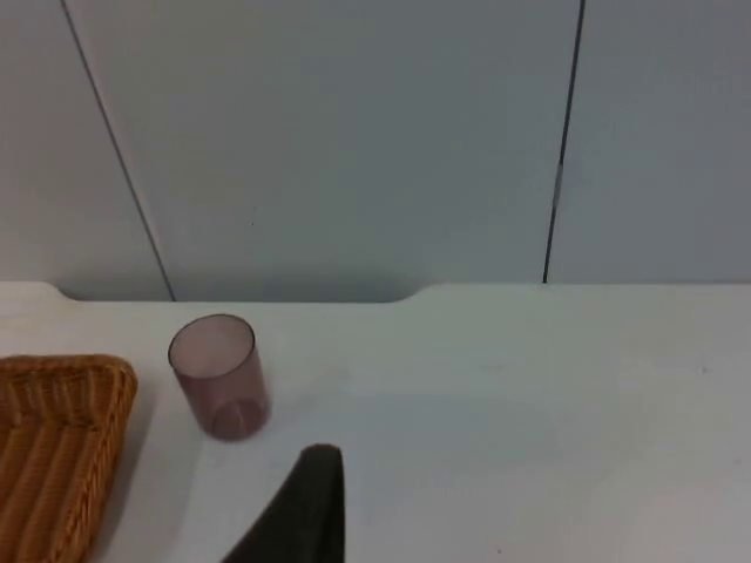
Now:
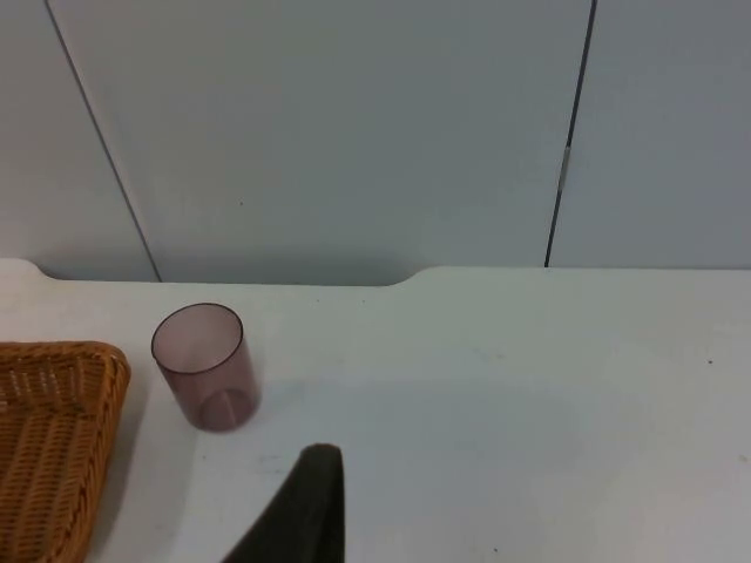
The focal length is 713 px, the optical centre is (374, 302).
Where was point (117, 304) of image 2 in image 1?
[130, 322]
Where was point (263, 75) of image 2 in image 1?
[270, 99]
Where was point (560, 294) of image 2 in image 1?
[560, 308]
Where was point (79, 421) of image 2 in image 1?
[89, 433]
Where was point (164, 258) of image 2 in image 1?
[179, 278]
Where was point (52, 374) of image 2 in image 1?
[64, 387]
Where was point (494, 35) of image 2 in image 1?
[488, 57]
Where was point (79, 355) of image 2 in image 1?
[90, 368]
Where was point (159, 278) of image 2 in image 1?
[173, 298]
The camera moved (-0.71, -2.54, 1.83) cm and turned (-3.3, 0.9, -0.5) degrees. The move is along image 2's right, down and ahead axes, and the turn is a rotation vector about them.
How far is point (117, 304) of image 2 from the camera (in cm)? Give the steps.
Match in image 1: (130, 322)
Lens distortion: small
With the camera's turn undone = (130, 322) rotated by (3.3, -0.9, 0.5) degrees = (117, 279)
Parallax in y = 279 - 304 = -25 px
Pixels from centre = 279 - 302 = -23 px
Depth = (focal length · move down - pixels from centre · move ahead) / parallax = (713 · (-2.54) - (-23) · 1.83) / (-25) = (-1811.02 - (-42.09)) / (-25) = -1768.93 / (-25) = 70.8 cm
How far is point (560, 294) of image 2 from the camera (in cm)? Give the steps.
Match in image 1: (560, 308)
Lens distortion: small
With the camera's turn undone = (560, 308) rotated by (3.3, -0.9, 0.5) degrees = (548, 269)
Parallax in y = 269 - 294 = -25 px
Pixels from centre = 269 - 302 = -33 px
Depth = (focal length · move down - pixels from centre · move ahead) / parallax = (713 · (-2.54) - (-33) · 1.83) / (-25) = (-1811.02 - (-60.39)) / (-25) = -1750.63 / (-25) = 70.0 cm
